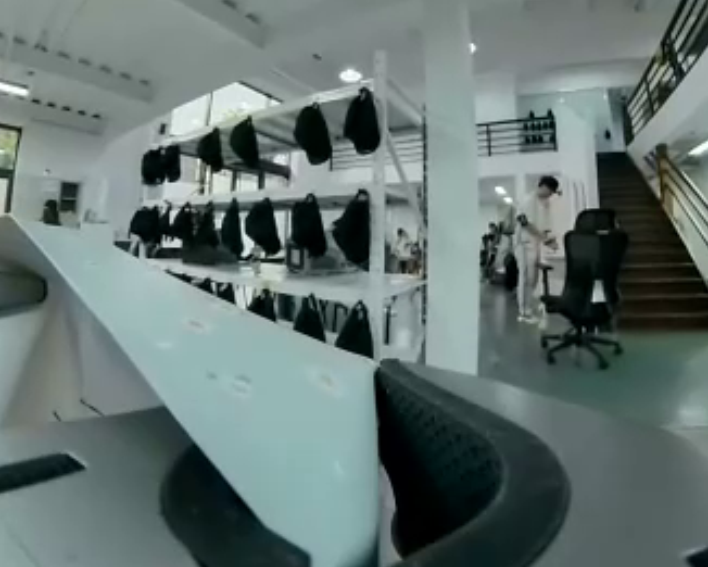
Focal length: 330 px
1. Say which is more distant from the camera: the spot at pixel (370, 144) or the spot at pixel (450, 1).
spot at pixel (450, 1)
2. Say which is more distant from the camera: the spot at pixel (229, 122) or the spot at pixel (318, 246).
spot at pixel (229, 122)
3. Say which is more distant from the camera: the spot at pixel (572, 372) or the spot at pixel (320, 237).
spot at pixel (572, 372)
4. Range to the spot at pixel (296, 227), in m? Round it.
1.3
